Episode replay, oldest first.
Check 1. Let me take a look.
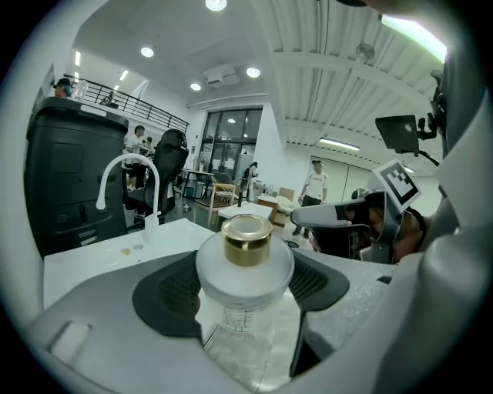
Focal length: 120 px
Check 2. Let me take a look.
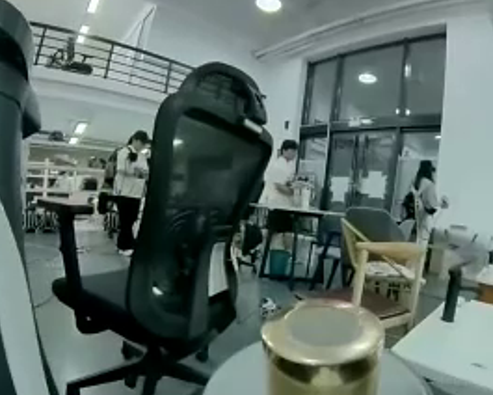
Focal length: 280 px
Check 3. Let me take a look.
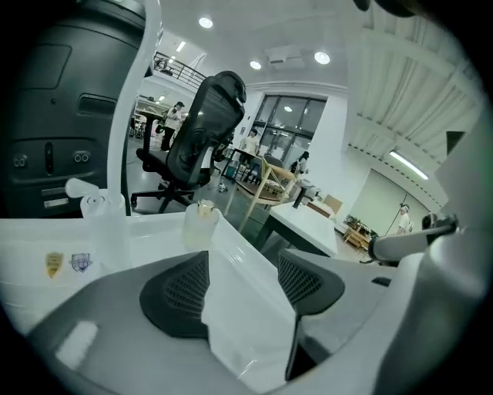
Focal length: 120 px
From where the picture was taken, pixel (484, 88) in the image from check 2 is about 3.37 m away.
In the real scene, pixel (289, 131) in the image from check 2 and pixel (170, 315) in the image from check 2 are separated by 6.18 m, point to point.
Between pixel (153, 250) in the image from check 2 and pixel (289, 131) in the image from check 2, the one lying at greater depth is pixel (289, 131) in the image from check 2.
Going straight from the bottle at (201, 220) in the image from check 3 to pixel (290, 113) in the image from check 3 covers 6.24 m.
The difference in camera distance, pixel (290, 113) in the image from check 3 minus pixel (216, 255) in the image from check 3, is 4.36 m.
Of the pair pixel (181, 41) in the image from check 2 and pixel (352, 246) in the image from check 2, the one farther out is pixel (181, 41) in the image from check 2.
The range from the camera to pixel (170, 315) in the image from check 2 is 0.73 m.
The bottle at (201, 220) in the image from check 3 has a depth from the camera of 0.21 m.
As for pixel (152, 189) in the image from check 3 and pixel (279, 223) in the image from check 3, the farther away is pixel (152, 189) in the image from check 3.
